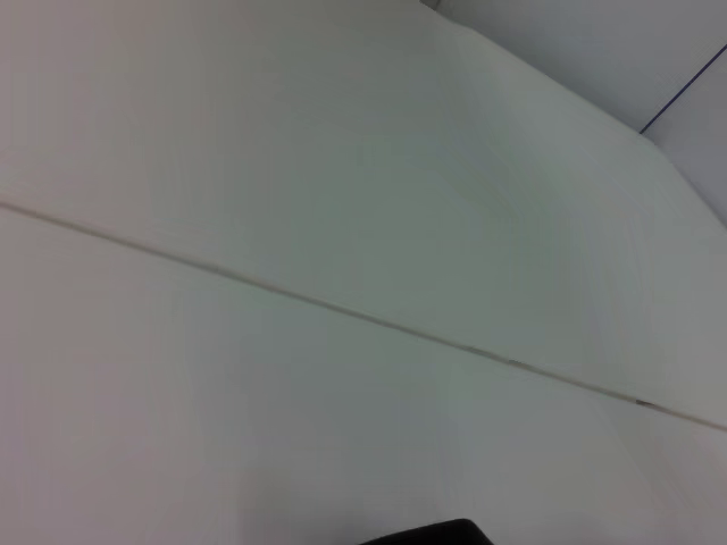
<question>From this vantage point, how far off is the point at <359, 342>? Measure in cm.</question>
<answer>Approximately 30.1 cm.</answer>
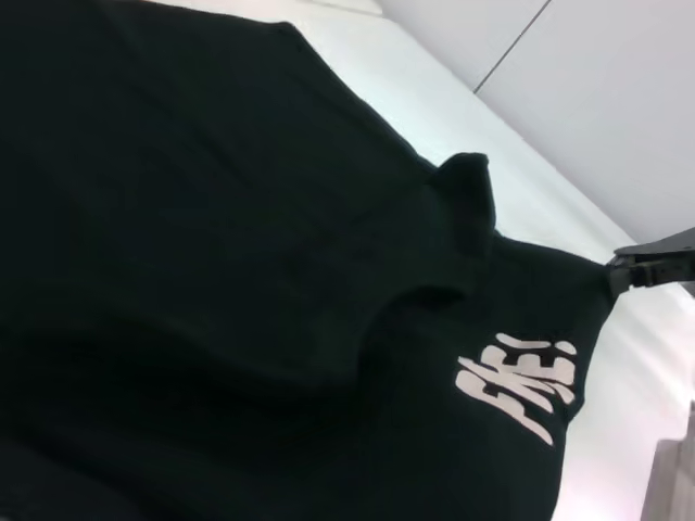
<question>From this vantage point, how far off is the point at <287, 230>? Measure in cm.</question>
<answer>Approximately 40.5 cm.</answer>
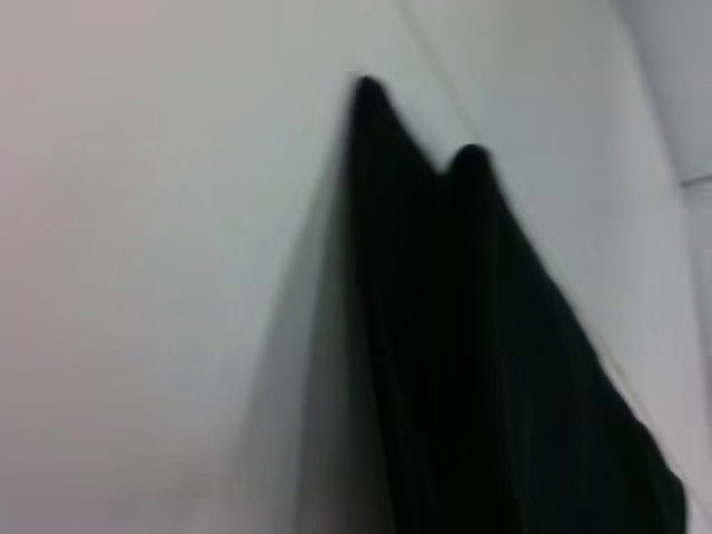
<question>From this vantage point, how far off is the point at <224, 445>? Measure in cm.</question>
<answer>Approximately 18.2 cm.</answer>
